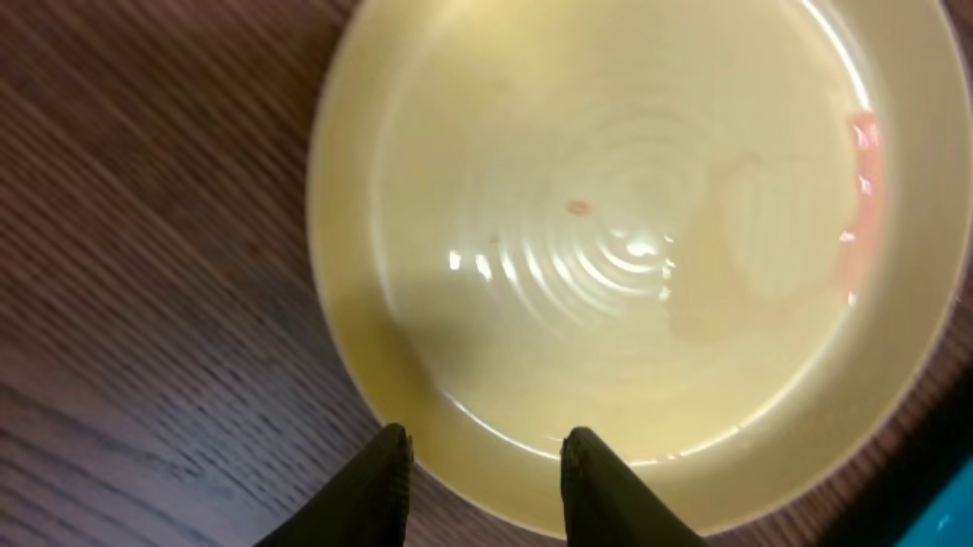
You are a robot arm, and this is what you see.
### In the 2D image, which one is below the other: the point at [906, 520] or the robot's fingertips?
the point at [906, 520]

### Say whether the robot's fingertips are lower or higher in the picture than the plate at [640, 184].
lower

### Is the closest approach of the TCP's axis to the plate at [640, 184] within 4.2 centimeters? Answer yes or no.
no

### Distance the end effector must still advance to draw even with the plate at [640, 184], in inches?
2.9 inches

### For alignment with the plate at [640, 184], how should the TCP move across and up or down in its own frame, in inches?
right 1.8 inches / up 1.2 inches

